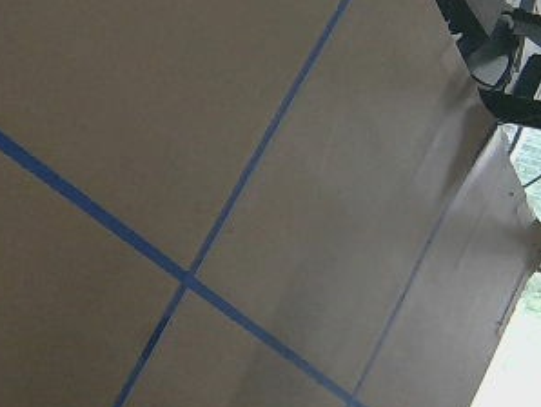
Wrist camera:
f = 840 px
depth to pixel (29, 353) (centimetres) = 60.0
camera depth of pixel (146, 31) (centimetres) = 59.3
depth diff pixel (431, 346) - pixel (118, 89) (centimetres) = 60.2
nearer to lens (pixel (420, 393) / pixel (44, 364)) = pixel (44, 364)
